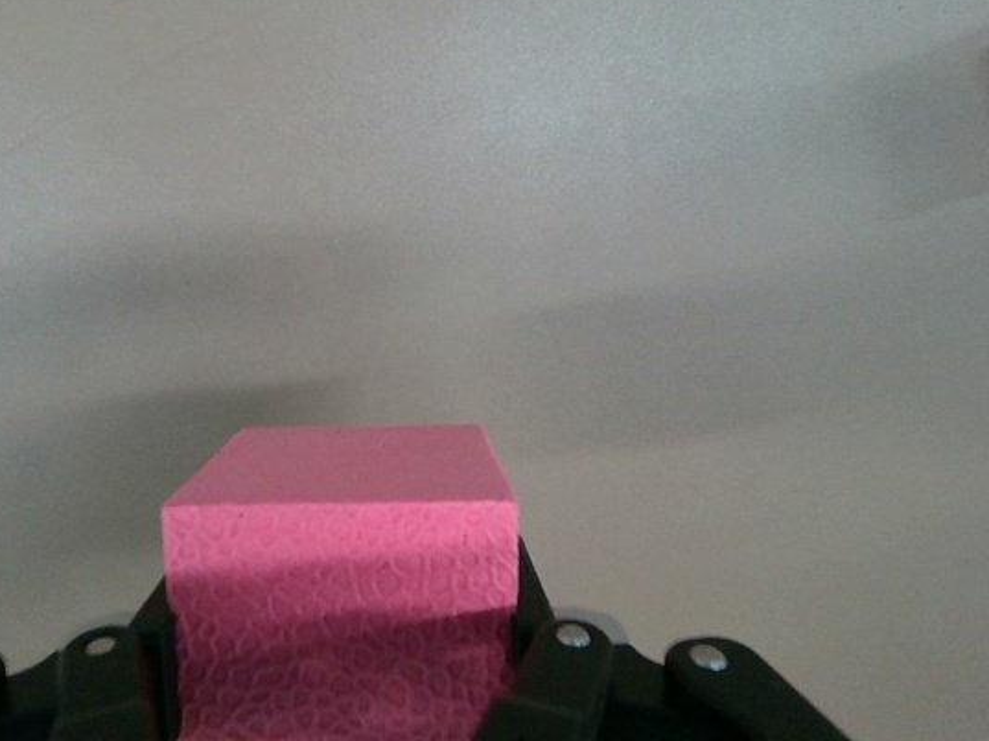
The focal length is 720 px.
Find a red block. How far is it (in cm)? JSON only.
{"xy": [345, 557], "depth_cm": 13.2}
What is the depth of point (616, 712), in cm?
10.2
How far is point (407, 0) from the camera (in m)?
0.281
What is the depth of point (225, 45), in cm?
28.1
